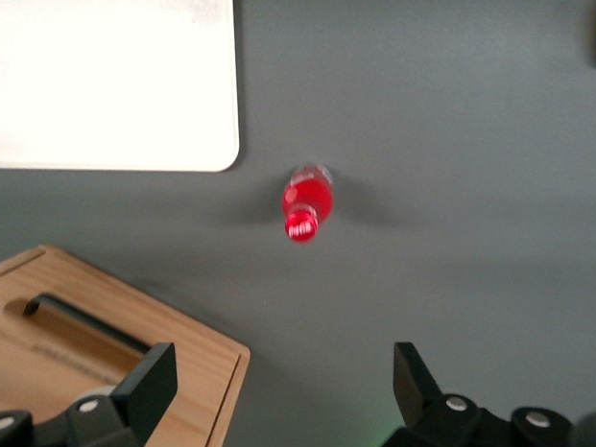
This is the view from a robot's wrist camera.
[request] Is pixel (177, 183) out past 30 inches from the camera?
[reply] no
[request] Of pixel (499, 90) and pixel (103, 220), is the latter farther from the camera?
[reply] yes
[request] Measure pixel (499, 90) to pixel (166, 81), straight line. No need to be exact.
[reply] 16 inches
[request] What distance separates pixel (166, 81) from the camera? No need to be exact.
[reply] 18 inches
